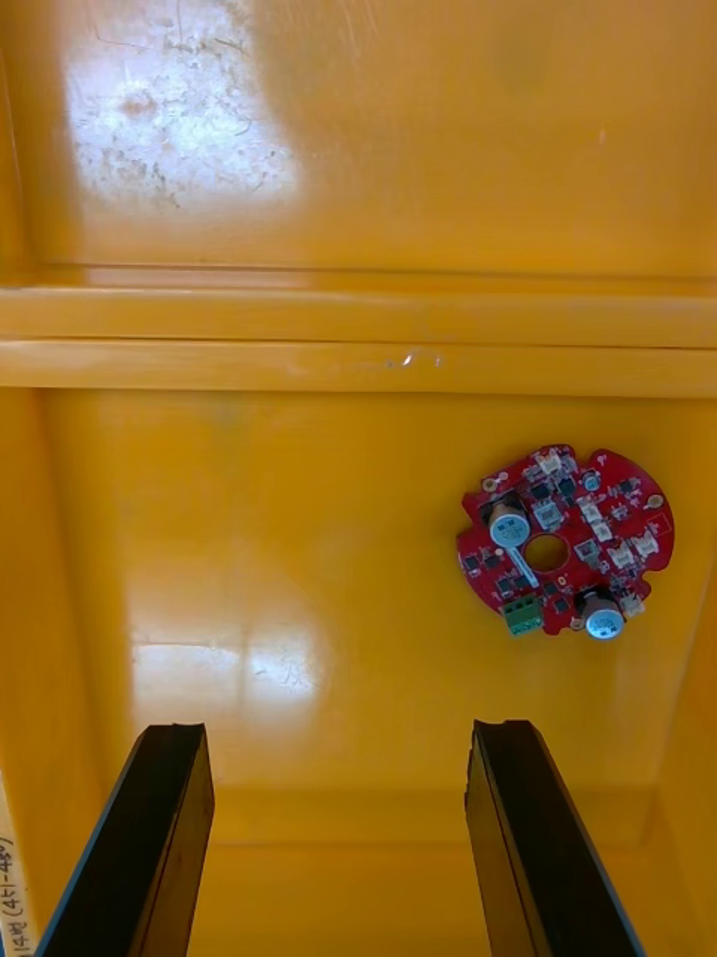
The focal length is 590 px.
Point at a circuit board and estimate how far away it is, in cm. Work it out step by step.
Position in the image: (608, 524)
Endpoints: (461, 559), (671, 515)
Apparent span = √((671 − 461)² + (559 − 515)²) = 215 px
Physical span ≈ 9.1 cm
Depth = focal length × physical span / apparent span = 590 × 9.1 / 215 = 25.0 cm
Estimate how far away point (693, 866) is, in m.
0.29
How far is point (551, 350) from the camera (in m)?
0.18
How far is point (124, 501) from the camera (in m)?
0.26
